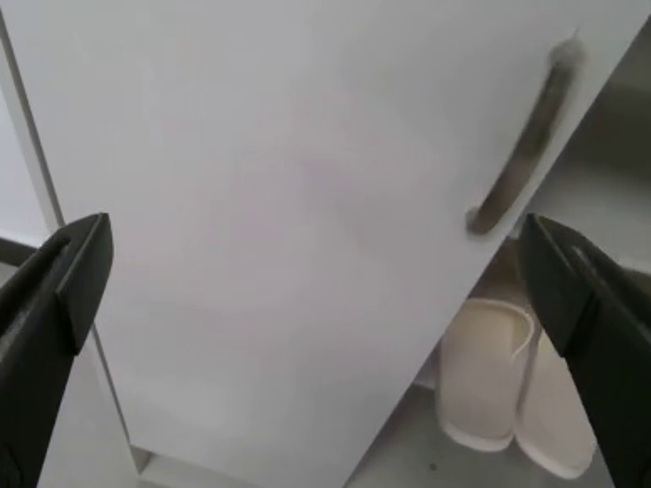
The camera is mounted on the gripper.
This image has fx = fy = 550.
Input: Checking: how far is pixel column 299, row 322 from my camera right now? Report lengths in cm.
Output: 39.7
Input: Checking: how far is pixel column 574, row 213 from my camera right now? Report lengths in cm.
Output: 39.1
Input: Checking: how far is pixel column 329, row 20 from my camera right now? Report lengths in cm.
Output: 23.0
